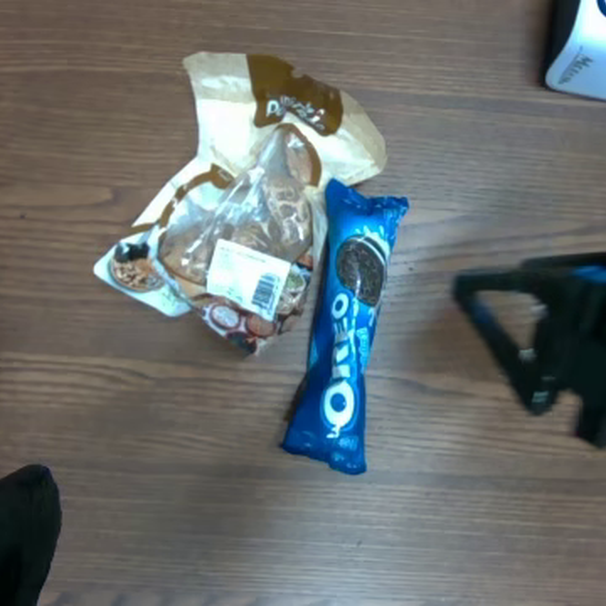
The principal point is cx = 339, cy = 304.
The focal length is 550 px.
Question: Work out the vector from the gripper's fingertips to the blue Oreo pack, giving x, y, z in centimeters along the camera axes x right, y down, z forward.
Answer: -0.7, 4.8, 26.5

